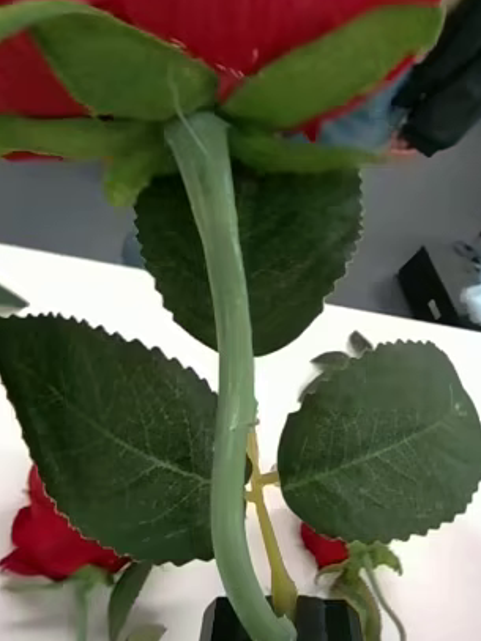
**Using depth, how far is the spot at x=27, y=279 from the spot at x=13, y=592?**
About 246 mm

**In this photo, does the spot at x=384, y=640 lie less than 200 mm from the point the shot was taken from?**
No

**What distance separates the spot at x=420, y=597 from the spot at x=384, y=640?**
About 64 mm

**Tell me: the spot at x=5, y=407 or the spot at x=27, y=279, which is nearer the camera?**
The spot at x=5, y=407

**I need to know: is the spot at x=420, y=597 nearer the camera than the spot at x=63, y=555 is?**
No

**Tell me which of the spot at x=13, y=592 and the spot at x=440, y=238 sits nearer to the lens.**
The spot at x=13, y=592

